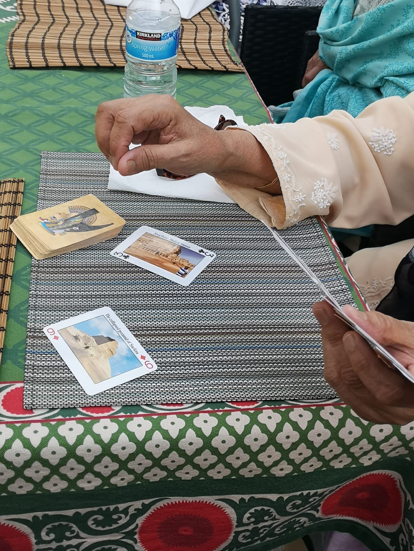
**ok so the gray woven placemat seen at (174, 319) and the white napkin seen at (179, 187), which one is further away from the camera in this shot**
white napkin

